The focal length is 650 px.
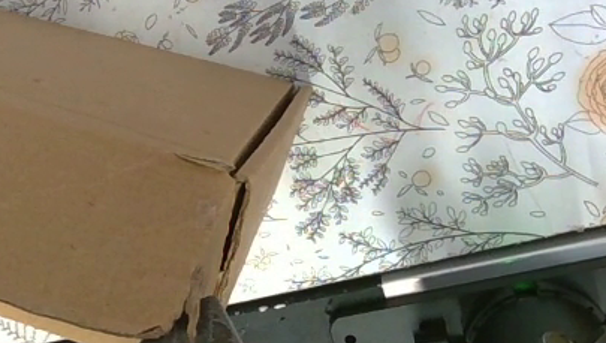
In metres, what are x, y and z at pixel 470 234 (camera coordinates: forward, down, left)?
(0.347, 0.033, -0.084)

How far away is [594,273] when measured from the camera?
33.8 centimetres

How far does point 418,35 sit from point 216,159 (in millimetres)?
190

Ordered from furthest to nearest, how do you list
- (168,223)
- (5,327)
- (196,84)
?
(5,327), (196,84), (168,223)

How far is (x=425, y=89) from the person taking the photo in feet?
1.084

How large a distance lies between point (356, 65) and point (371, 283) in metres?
0.117

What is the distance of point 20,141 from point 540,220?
27.0 centimetres

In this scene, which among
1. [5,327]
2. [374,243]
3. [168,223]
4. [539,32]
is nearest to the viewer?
[168,223]

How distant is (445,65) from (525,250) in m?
0.103

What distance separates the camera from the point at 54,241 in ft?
0.421

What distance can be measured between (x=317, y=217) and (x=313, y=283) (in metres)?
0.039

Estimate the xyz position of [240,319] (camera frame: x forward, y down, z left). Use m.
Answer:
(0.368, 0.086, 0.037)

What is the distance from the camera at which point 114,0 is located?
32.9 cm

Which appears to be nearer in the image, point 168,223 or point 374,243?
point 168,223

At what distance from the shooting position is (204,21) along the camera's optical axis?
12.96 inches

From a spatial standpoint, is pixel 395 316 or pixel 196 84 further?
pixel 395 316

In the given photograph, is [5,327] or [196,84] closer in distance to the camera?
[196,84]

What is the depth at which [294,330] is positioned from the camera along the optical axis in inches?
14.44

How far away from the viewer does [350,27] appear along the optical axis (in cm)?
32.5

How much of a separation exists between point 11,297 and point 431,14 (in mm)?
253

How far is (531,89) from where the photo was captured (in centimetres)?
32.7

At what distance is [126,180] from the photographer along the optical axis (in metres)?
0.146

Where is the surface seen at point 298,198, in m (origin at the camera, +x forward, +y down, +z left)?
(0.349, 0.015, 0.003)
